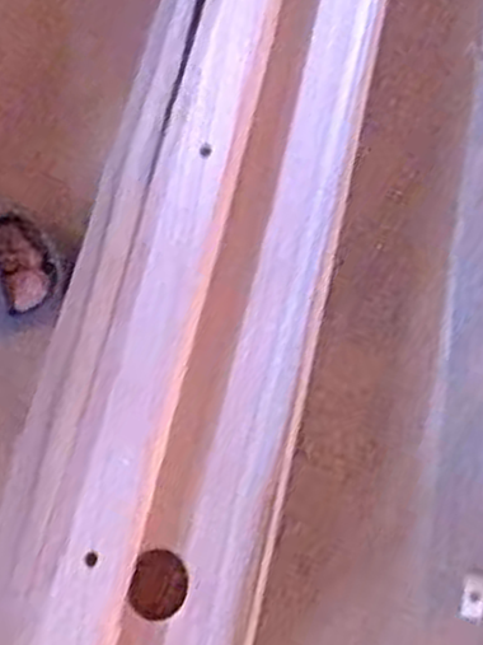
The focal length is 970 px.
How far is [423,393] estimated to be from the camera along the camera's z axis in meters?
0.79

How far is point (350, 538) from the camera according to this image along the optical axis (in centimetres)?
75.2

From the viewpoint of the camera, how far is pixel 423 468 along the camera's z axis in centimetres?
74.5

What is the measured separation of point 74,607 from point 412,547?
25.0cm

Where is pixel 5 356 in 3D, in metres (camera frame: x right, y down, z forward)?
(-0.188, 0.025, 0.796)

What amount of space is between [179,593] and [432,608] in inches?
7.45

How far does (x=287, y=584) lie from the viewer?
75.1 cm

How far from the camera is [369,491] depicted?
2.468 feet

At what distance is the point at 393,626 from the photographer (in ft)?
2.40

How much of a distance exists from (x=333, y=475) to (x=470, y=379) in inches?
5.36

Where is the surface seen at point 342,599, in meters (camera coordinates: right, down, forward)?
(0.075, 0.200, 0.744)

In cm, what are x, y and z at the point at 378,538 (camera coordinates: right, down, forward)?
(10.3, 15.8, 74.8)

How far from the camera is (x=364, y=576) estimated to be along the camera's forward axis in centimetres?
74.6

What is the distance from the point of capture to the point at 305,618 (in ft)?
2.44

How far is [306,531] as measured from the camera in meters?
0.76

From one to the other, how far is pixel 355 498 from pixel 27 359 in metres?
0.28
